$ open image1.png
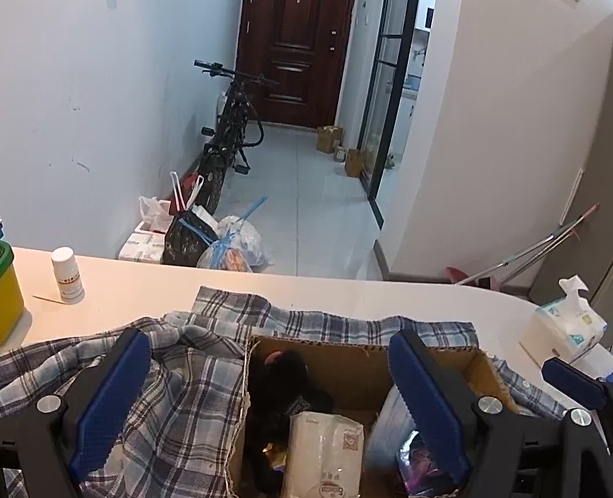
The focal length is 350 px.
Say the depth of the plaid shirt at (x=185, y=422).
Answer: 0.27 m
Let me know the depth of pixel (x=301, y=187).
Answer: 2.57 m
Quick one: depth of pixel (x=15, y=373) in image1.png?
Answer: 0.23 m
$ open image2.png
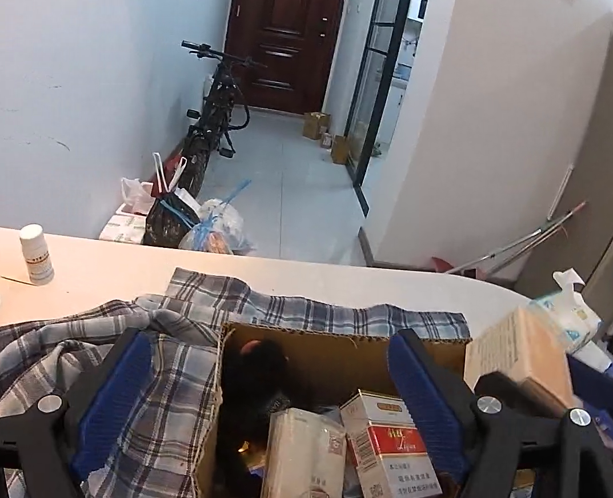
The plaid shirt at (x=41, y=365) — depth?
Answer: 0.20 m
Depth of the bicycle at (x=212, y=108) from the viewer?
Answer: 1.92 m
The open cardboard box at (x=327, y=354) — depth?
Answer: 0.24 m
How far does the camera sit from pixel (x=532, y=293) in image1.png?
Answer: 1.77 m
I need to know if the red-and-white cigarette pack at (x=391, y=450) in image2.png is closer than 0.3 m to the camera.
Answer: Yes
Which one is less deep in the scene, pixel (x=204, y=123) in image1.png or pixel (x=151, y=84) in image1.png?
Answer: Pixel (x=151, y=84) in image1.png
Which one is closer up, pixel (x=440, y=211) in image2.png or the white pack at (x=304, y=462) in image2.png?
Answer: The white pack at (x=304, y=462) in image2.png
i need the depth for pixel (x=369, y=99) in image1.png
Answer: 2.76 m
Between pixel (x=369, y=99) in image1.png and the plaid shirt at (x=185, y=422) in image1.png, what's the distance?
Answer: 2.94 m
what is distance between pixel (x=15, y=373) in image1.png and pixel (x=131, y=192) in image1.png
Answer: 1.32 m
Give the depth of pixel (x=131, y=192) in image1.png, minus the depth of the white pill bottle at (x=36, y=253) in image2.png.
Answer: 1.10 m
